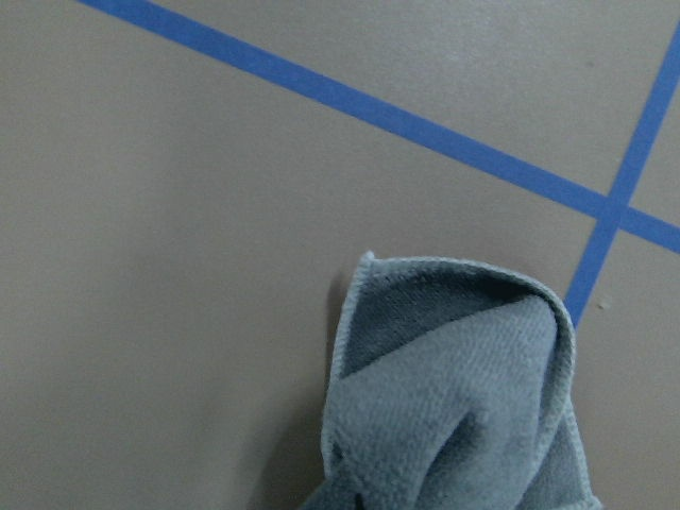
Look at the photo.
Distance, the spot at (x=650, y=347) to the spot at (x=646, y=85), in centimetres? Around 10.8 centimetres
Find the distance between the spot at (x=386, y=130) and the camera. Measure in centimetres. Around 19.0 centimetres
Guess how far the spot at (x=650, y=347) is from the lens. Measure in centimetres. Around 20.6 centimetres
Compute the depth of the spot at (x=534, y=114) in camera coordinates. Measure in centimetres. Around 19.5 centimetres
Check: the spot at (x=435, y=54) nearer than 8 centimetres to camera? No
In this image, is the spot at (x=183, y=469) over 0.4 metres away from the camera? No
